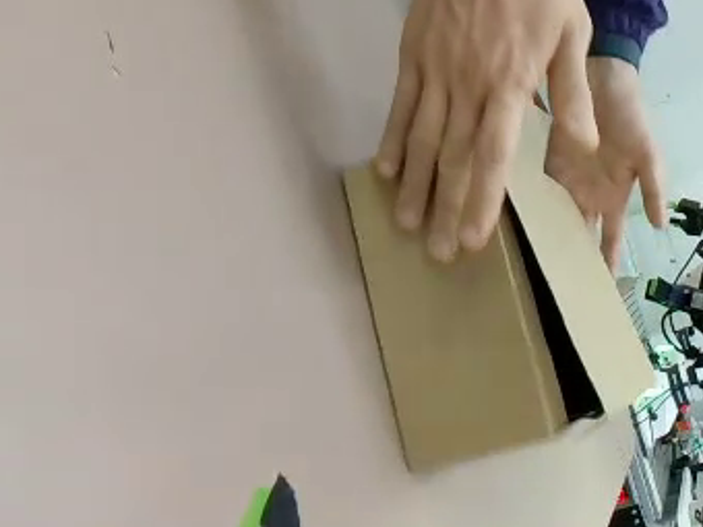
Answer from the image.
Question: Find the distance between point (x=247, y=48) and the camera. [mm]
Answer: 389

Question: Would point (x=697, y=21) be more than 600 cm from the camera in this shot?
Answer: nope

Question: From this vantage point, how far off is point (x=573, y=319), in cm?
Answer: 41.9

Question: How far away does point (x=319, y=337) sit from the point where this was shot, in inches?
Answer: 14.6

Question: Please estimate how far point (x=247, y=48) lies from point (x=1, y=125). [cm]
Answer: 18.2

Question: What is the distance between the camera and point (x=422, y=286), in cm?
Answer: 41.1

